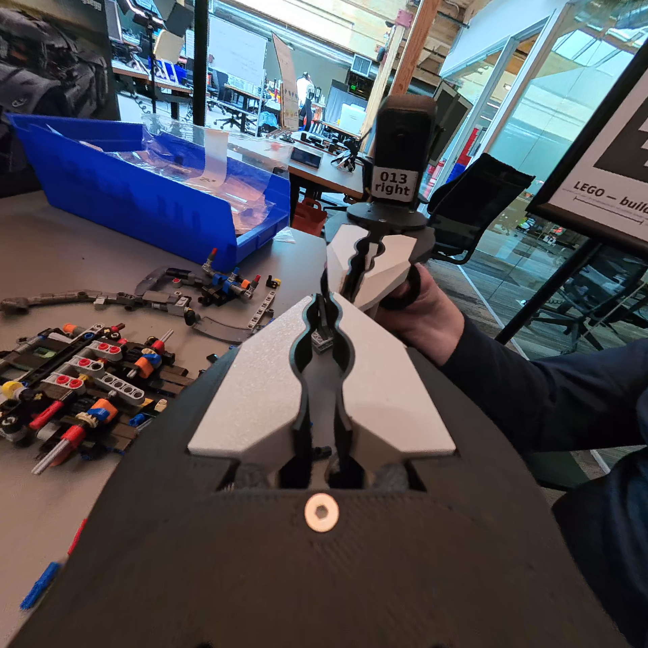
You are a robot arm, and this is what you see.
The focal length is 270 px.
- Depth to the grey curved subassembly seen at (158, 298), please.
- 0.282 metres
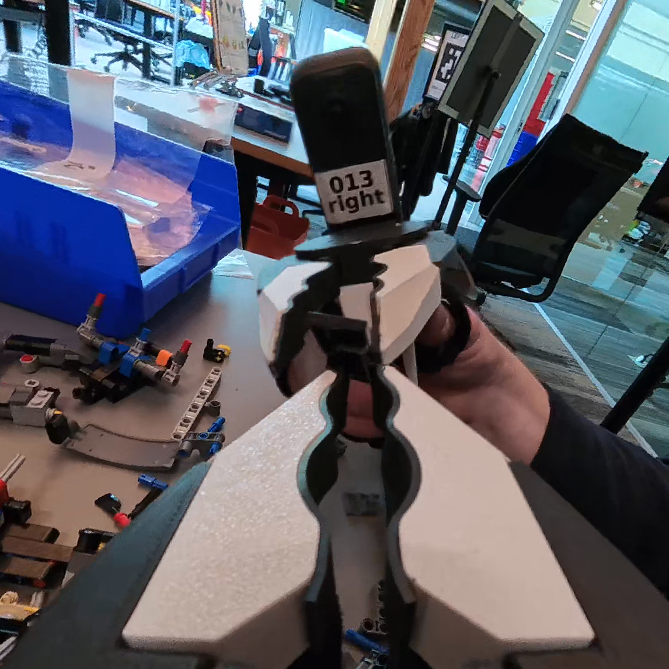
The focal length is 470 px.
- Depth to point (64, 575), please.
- 0.176 metres
